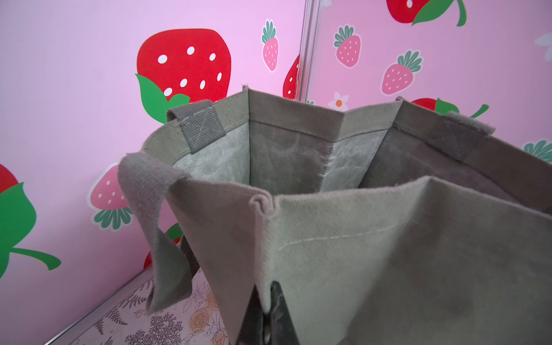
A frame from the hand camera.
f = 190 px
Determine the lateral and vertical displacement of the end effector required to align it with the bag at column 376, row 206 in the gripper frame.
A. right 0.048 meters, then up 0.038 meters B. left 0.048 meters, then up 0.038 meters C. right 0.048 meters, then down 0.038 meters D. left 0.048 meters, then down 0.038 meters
A. right 0.048 meters, then up 0.038 meters
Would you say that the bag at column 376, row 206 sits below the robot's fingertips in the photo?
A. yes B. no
B. no
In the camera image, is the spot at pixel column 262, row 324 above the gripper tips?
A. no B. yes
A. no
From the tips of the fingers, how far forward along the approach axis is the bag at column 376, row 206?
0.009 meters
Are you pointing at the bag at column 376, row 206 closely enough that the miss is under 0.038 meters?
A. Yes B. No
B. No
